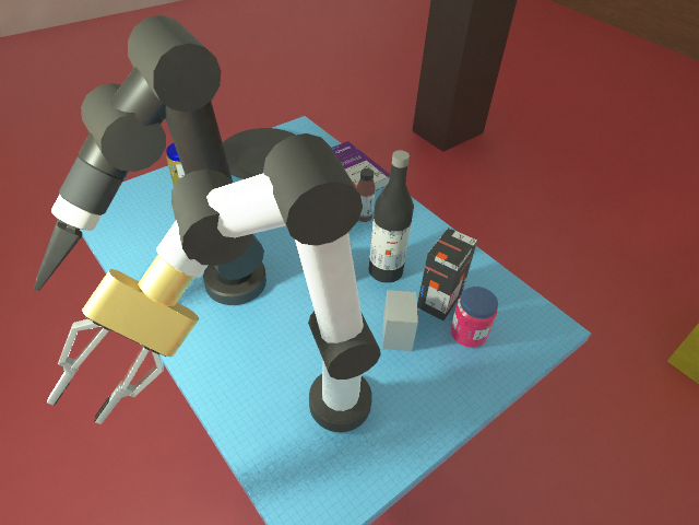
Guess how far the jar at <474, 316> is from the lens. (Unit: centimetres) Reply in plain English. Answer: The z-distance from the camera to the jar at <474, 316> is 96.7 cm.
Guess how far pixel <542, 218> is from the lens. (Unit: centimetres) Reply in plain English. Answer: The z-distance from the camera to pixel <542, 218> is 242.8 cm.
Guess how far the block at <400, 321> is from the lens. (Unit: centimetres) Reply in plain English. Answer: The z-distance from the camera to the block at <400, 321> is 95.9 cm.
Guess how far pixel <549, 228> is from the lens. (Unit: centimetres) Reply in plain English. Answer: The z-distance from the camera to pixel <549, 228> is 238.2 cm.
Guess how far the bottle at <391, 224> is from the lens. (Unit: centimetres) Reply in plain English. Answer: The z-distance from the camera to the bottle at <391, 224> is 102.3 cm.
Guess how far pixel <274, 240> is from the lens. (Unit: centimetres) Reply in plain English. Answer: The z-distance from the camera to pixel <274, 240> is 122.1 cm.
